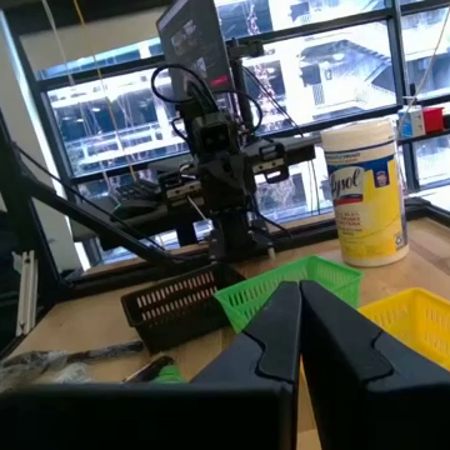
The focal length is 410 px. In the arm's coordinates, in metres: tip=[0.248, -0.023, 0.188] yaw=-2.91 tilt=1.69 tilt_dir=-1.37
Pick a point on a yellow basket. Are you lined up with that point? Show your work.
Yellow basket: at (441, 330)
Going straight down, the gripper lands: below the image
Gap right in the image ~ 0.121 m
Gap up in the image ~ 0.247 m
Image right, in the arm's axes = (cos(yaw), sin(yaw)) = (cos(-2.91), sin(-2.91)) = (-0.973, -0.230)
Image up, in the arm's axes = (-sin(yaw), cos(yaw)) = (0.230, -0.973)
Move = gap right * image right + gap up * image up = 0.121 * (-0.973, -0.230) + 0.247 * (0.230, -0.973) = (-0.061, -0.268) m
Target = tip + move = (0.248, -0.023) + (-0.061, -0.268) = (0.187, -0.291) m
Length of the move = sqrt((-0.061)**2 + (-0.268)**2) = 0.275 m
Lined up (within 0.02 m)? 0.275 >= 0.02, so no
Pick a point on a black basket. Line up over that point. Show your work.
Black basket: at (175, 313)
Going straight down, the gripper lands: below the image
Gap right in the image ~ -0.160 m
Gap up in the image ~ 0.368 m
Image right, in the arm's axes = (cos(yaw), sin(yaw)) = (cos(-2.91), sin(-2.91)) = (-0.973, -0.230)
Image up, in the arm's axes = (-sin(yaw), cos(yaw)) = (0.230, -0.973)
Move = gap right * image right + gap up * image up = -0.160 * (-0.973, -0.230) + 0.368 * (0.230, -0.973) = (0.240, -0.321) m
Target = tip + move = (0.248, -0.023) + (0.240, -0.321) = (0.488, -0.344) m
Length of the move = sqrt(0.240**2 + (-0.321)**2) = 0.401 m
Lined up already (within 0.02 m)? 0.401 >= 0.02, so no
